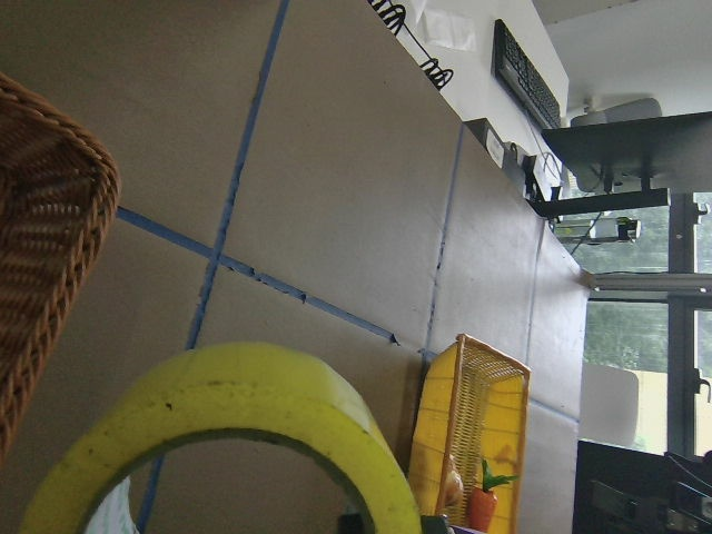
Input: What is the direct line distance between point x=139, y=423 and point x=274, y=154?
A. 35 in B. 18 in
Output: B
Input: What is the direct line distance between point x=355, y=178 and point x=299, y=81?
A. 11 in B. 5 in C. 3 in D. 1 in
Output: B
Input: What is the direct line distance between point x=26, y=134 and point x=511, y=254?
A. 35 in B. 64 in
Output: A
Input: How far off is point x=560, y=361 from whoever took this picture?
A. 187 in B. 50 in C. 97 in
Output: B
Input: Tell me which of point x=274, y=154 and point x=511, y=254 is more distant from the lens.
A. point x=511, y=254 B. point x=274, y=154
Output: A
